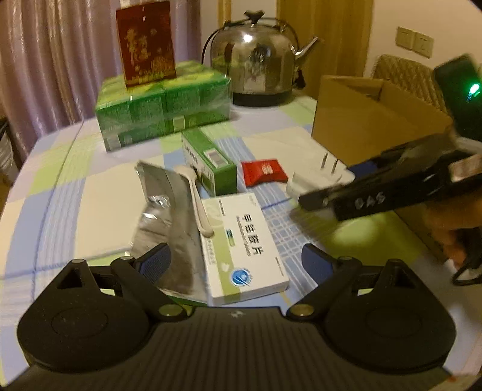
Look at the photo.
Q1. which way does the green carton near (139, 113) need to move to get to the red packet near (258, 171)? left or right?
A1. right

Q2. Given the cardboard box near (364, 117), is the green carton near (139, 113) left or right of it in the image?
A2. left

